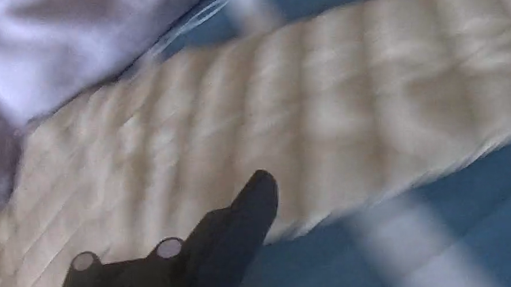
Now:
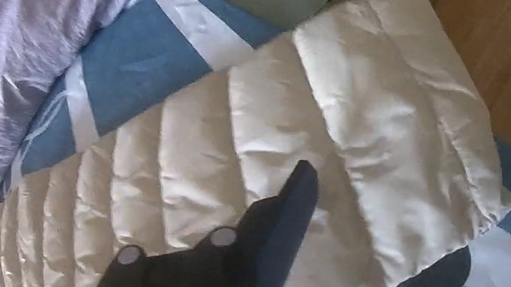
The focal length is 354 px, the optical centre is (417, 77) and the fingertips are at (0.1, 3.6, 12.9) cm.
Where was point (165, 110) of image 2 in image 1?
[380, 1]
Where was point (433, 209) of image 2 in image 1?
out of view
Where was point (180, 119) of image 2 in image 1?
[396, 8]
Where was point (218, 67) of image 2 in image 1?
out of view
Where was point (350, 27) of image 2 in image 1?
out of view
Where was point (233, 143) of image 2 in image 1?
[447, 26]
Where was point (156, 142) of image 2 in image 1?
[368, 23]
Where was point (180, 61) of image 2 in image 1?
out of view
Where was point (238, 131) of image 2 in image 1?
[454, 18]
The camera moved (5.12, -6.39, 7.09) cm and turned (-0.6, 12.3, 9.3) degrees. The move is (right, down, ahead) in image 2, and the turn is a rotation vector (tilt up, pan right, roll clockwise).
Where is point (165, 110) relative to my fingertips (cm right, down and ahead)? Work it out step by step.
Match in image 1: (380, 1)
Lens distortion: too large to triangulate
Depth by eye ≈ 15.3 cm
Right of the camera ≈ -13.4 cm
Down from the camera ≈ 1.8 cm
From the fingertips = (right, down, depth) - fingertips = (-13.4, 1.8, 15.3) - (0.1, 3.6, 12.9) = (-13.5, -1.8, 2.4) cm
Would closing now pinch that exact spot? no
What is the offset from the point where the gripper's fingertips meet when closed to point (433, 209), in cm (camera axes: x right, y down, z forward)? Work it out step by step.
Match in image 1: out of view, so can't triangulate
Depth by eye ≈ 11.0 cm
Right of the camera ≈ 0.5 cm
Down from the camera ≈ 4.3 cm
From the fingertips = (right, down, depth) - fingertips = (0.5, 4.3, 11.0) - (0.1, 3.6, 12.9) = (0.4, 0.7, -1.9) cm
Would closing now pinch that exact spot? yes
